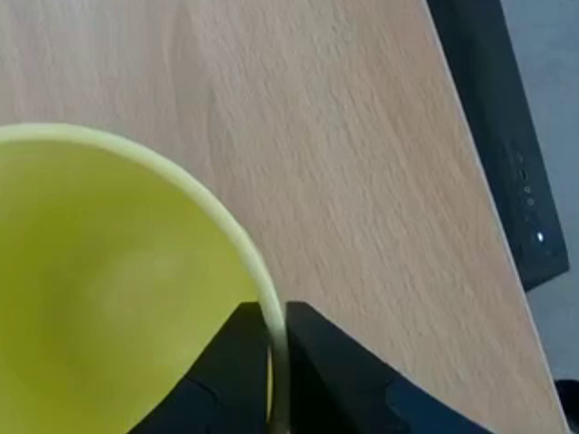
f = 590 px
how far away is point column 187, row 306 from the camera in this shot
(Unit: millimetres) approx. 134 mm
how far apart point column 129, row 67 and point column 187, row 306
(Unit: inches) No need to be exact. approx. 4 in
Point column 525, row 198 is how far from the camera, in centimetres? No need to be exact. approx. 68 cm
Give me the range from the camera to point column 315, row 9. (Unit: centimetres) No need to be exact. approx. 20 cm
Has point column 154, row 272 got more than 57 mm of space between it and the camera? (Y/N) Y
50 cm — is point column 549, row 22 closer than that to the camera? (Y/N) N
